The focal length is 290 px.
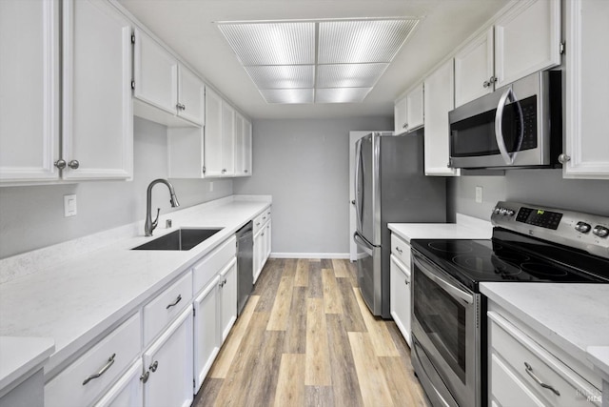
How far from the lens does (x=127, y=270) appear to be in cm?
134

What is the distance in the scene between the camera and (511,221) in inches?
69.2

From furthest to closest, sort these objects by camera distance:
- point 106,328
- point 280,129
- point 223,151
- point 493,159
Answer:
1. point 280,129
2. point 223,151
3. point 493,159
4. point 106,328

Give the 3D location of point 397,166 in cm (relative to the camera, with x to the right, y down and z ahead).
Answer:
(82, -33, 260)

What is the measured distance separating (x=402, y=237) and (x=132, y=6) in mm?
2224

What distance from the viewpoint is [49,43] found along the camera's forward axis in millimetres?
1063

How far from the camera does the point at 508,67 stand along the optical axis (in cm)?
158

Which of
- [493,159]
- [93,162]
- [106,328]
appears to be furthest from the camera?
[493,159]

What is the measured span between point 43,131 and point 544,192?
2394 millimetres

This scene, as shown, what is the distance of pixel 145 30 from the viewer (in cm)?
173

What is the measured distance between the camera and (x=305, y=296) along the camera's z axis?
3.22 meters

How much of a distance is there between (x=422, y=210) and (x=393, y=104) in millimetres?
1719

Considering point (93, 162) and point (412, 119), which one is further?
point (412, 119)

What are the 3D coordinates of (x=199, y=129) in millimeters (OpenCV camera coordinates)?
(-919, -649, 2570)

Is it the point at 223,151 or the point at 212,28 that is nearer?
the point at 212,28

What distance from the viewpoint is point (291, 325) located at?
8.53ft

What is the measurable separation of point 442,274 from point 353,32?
1527mm

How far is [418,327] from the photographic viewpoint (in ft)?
5.98

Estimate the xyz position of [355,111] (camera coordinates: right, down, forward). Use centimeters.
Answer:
(72, -129, 416)

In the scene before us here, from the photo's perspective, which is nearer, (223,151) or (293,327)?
(293,327)

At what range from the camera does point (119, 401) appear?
3.23 feet

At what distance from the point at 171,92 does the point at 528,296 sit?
223 cm

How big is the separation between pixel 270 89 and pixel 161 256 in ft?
6.80
